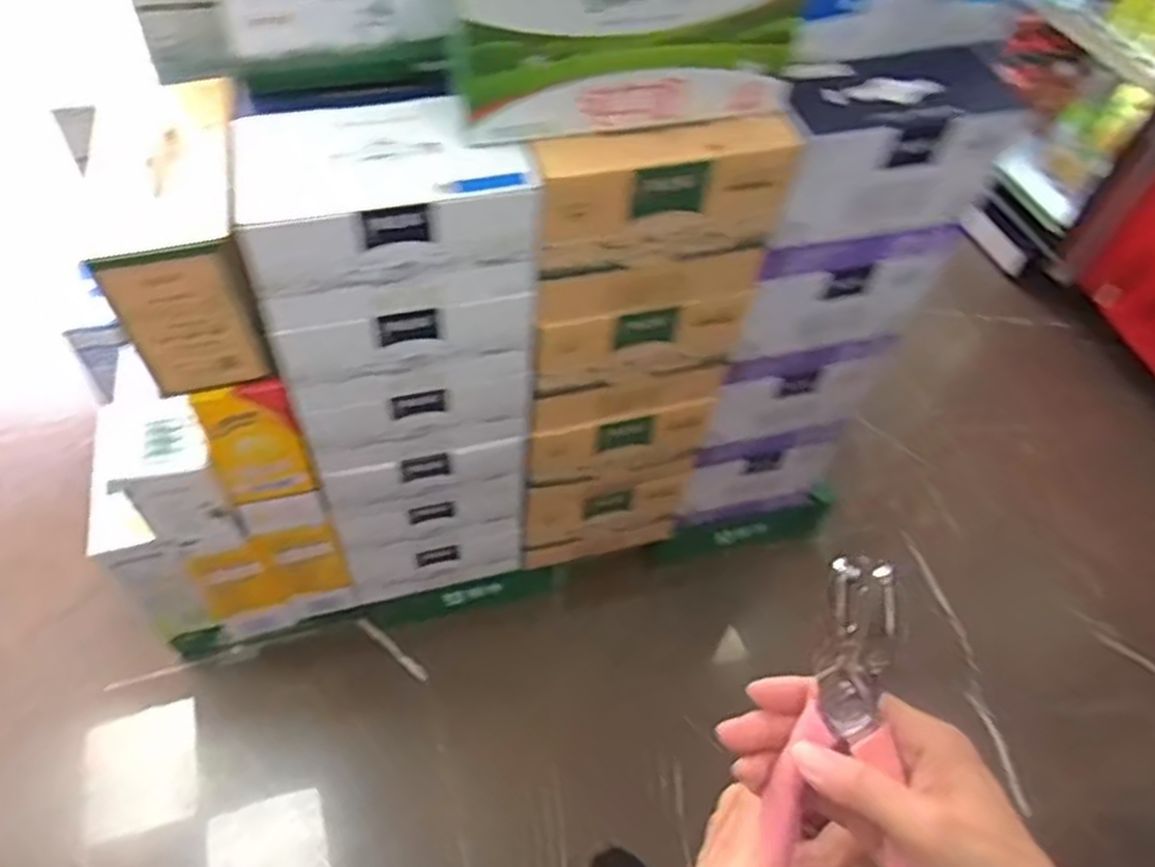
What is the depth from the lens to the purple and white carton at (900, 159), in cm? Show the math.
Edge pixels: (790, 116), (1027, 116)
Physical size parallel to the image plane ≈ 27.7 cm
Size in the image = 1027 - 790 = 237 px
Focal length ≈ 820 px
Depth = focal length * physical size / size in the image = 820 * 27.7 / 237 = 95.8 cm
